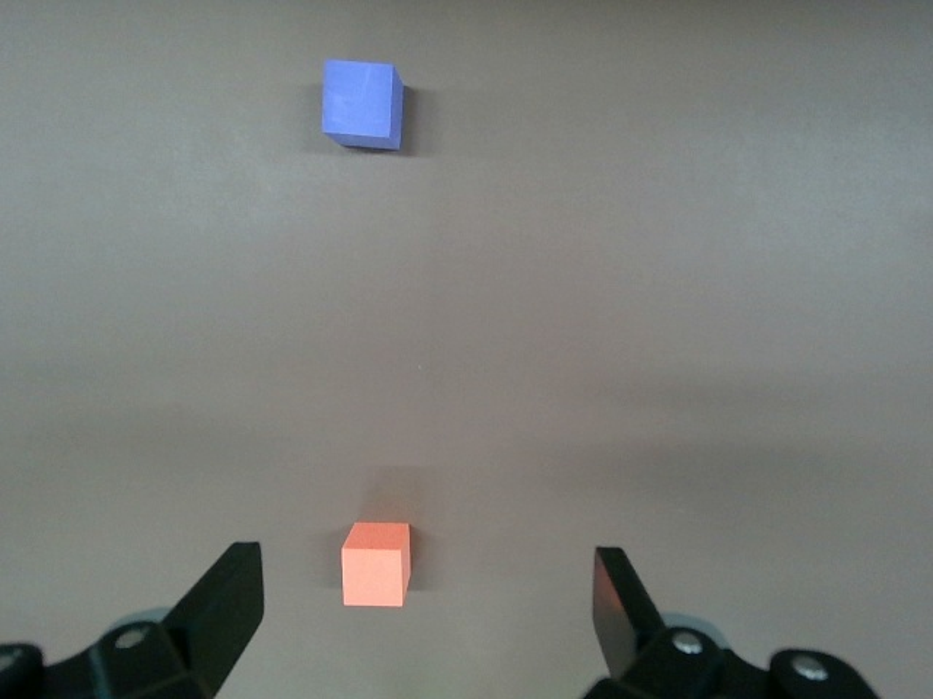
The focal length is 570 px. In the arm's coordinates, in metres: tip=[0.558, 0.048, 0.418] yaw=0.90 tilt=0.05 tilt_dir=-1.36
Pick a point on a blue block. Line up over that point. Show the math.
Blue block: pixel (360, 115)
Where the gripper would land: (468, 347)
Error right in the picture ≈ -0.088 m
Error up in the picture ≈ 0.212 m
Picture right, in the arm's axes = (cos(yaw), sin(yaw)) = (cos(0.90), sin(0.90)) = (0.622, 0.783)
Picture up, in the arm's axes = (-sin(yaw), cos(yaw)) = (-0.783, 0.622)
Move = error right · picture right + error up · picture up = -0.088 · (0.622, 0.783) + 0.212 · (-0.783, 0.622) = (-0.221, 0.063) m
New position = tip + move = (0.558, 0.048) + (-0.221, 0.063) = (0.337, 0.111) m
Distance to move = √((-0.221)² + 0.063²) = 0.230 m
Lined up already (within 0.02 m)? 0.230 ≥ 0.02, so no
